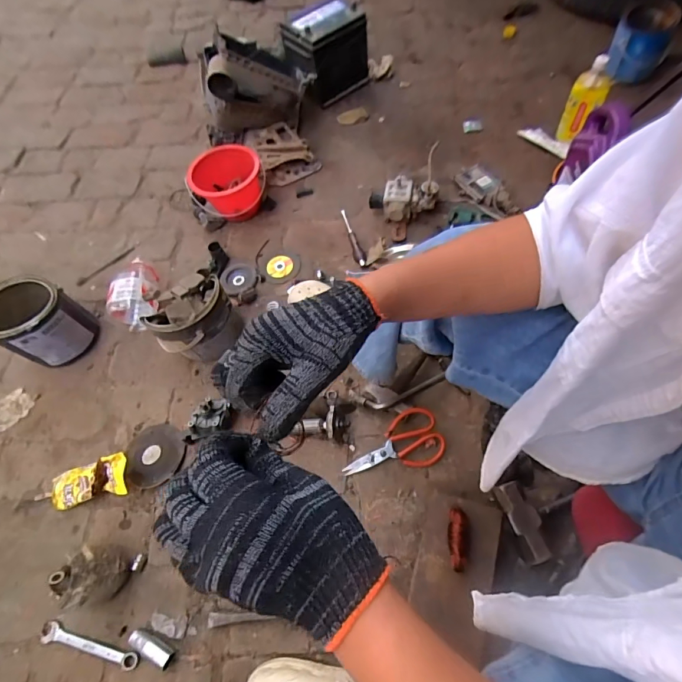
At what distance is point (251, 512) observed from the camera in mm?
213

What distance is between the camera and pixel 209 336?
2.737 feet

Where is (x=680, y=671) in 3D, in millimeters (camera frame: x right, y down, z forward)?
(163, 159, 179)

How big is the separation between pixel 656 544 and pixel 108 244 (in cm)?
123.0

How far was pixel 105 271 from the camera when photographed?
1.01m

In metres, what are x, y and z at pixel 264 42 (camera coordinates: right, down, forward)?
(-0.283, -1.112, 1.527)

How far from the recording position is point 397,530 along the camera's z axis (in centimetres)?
71.5

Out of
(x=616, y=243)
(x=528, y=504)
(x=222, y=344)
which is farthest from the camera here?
(x=222, y=344)

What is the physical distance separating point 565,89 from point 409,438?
4.013 feet

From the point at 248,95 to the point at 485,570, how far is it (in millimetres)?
1195

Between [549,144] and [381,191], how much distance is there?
514 millimetres

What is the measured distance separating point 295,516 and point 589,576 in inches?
14.55

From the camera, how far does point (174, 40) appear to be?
1452 millimetres

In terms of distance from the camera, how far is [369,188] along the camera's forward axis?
1.12 metres

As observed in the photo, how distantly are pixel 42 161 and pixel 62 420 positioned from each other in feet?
2.73

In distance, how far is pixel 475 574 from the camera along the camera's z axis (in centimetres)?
60.5

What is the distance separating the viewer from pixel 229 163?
1036mm

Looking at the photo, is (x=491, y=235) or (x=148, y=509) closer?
(x=491, y=235)

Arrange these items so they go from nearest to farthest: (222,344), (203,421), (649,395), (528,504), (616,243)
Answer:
(616,243) < (649,395) < (528,504) < (203,421) < (222,344)

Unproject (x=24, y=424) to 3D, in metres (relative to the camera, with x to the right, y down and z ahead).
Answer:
(-0.645, 0.173, 0.855)

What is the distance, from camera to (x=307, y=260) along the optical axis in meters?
1.01

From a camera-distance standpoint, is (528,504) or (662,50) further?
(662,50)

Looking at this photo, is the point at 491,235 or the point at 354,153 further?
the point at 354,153
